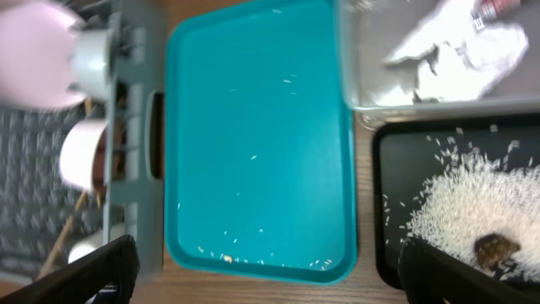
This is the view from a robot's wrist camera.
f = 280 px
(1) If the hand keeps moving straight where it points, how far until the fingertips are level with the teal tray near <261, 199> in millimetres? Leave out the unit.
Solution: 267
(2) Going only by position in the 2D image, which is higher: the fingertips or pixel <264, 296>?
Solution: The fingertips
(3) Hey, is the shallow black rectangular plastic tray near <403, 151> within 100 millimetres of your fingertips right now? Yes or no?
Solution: No
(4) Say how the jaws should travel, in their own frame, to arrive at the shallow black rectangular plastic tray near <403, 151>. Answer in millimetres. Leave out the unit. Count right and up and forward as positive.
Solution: (168, -71, 238)
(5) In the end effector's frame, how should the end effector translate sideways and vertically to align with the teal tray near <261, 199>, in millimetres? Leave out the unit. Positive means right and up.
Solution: (-10, -163)
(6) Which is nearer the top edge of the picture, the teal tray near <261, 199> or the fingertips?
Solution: The teal tray near <261, 199>
